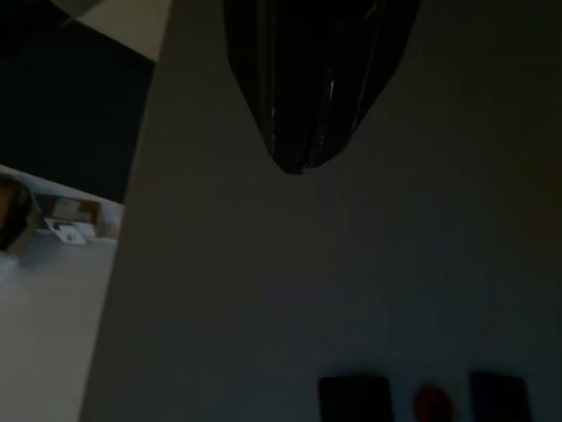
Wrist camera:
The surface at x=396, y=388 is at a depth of 438 millimetres.
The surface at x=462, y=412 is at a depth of 449 millimetres.
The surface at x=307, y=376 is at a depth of 417 millimetres.
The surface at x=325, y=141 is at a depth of 93 millimetres.
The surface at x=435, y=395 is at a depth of 446 millimetres.
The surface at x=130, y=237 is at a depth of 425 millimetres.
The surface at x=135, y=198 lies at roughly 442 millimetres from the camera.
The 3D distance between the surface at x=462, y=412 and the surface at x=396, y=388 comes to 75 millimetres.
